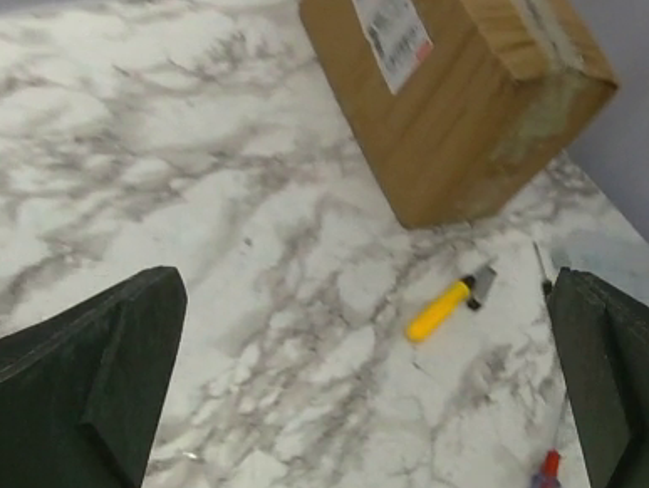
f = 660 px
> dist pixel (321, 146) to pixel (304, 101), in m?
0.059 m.
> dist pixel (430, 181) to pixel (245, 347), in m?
0.221 m.
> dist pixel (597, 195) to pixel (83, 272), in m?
0.601 m.
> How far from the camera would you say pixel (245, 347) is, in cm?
52.0 cm.
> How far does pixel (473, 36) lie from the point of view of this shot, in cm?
51.0 cm.
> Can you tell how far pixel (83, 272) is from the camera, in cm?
50.4 cm.
